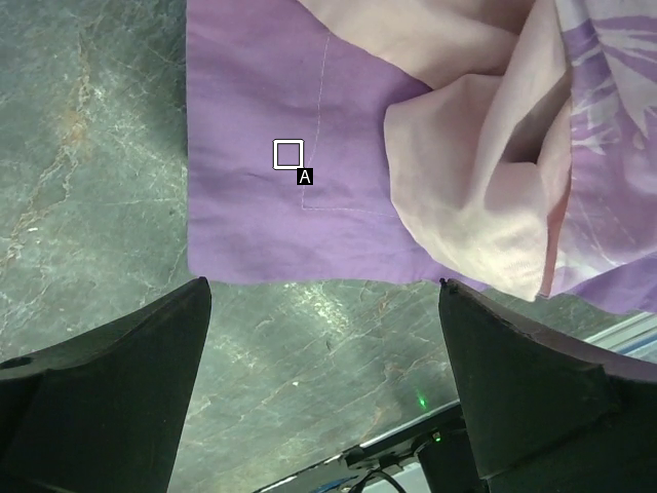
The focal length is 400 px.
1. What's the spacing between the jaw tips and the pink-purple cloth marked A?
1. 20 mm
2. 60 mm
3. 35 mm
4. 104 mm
2
